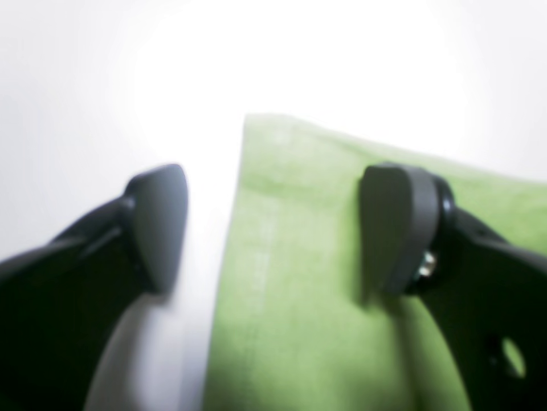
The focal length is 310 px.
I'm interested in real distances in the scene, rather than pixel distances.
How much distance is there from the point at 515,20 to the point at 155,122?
155mm

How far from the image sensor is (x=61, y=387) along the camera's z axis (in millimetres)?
63

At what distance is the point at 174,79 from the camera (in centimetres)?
13.1

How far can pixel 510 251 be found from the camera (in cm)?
6.1

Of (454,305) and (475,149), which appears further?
(475,149)

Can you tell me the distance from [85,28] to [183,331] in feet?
0.443

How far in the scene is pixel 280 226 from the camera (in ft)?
0.355

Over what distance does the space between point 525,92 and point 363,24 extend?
7.1cm

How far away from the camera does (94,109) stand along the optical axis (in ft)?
0.433

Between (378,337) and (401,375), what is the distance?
0.048 feet

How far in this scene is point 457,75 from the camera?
0.124 m

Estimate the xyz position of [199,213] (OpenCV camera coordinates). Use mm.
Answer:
(-30, 3, 125)

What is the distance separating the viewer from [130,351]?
0.124 m

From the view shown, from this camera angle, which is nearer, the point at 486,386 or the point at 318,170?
the point at 486,386

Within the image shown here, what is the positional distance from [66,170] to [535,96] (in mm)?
194

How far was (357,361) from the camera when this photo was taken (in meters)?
0.103

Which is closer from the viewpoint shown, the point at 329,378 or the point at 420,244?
the point at 420,244

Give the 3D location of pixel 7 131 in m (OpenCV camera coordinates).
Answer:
(-0.114, -0.032, 0.134)

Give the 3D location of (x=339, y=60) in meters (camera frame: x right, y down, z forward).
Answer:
(0.027, -0.059, 0.127)

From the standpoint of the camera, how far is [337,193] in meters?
0.108

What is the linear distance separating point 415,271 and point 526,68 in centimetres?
10.7
